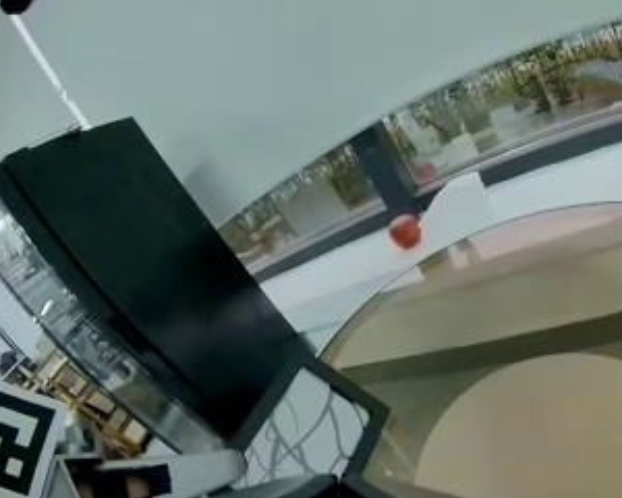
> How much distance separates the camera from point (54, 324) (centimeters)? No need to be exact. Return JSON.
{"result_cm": 64}
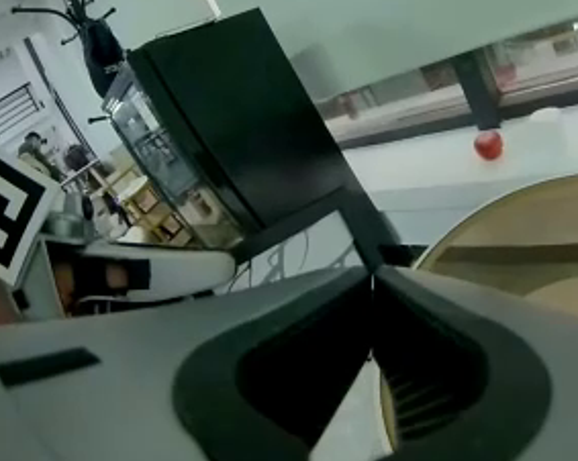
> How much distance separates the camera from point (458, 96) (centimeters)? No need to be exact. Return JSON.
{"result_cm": 90}
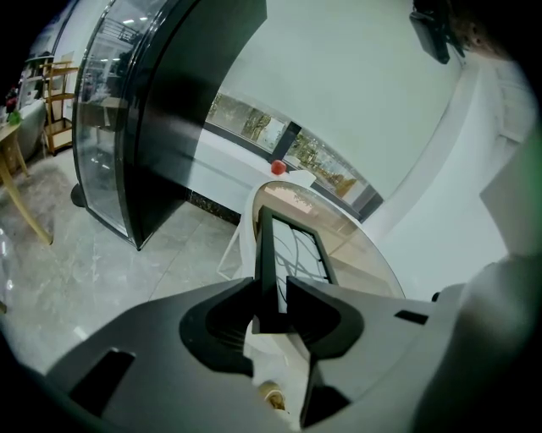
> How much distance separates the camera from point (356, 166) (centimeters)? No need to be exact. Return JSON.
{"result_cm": 68}
